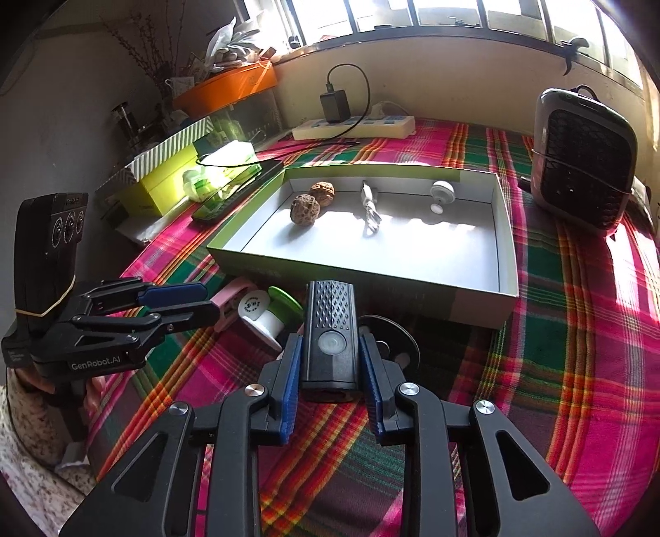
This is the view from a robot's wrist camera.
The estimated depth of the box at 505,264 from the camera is 5.7 in.
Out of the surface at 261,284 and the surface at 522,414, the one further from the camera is the surface at 261,284.
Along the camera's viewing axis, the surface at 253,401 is 2.8 in out.
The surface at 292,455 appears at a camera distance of 4.7 in.
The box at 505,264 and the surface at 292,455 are 7.2 in apart.
